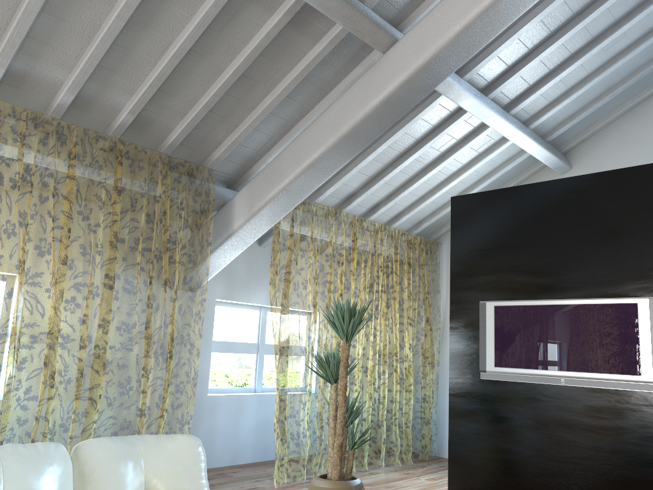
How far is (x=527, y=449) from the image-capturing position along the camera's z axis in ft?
14.3

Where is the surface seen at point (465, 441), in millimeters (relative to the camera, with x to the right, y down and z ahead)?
(1158, 1635, 4700)

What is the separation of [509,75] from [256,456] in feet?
14.4

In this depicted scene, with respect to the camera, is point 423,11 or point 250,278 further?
point 250,278

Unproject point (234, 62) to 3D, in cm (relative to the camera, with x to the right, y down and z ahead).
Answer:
(-64, -126, 392)

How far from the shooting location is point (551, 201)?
456 cm

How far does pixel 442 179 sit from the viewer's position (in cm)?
611

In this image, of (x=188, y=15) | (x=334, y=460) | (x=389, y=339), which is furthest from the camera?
(x=389, y=339)

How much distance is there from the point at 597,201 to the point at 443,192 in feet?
6.82

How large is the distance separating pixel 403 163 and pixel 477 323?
5.58 ft

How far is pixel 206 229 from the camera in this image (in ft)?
32.7

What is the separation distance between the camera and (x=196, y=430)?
5.32 metres

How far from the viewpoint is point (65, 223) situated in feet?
43.1

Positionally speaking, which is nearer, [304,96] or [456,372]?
[304,96]

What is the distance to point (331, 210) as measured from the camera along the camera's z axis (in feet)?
38.3

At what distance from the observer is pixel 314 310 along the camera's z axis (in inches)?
649

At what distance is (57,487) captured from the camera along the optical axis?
180cm

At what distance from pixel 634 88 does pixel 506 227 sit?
228 centimetres

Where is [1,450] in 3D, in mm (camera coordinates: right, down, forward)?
(-1009, 638, 1756)

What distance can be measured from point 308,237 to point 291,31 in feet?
26.2

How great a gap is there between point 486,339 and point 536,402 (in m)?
0.61

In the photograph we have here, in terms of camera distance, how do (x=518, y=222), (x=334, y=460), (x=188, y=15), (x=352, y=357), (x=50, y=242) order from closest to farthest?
(x=188, y=15)
(x=334, y=460)
(x=518, y=222)
(x=50, y=242)
(x=352, y=357)
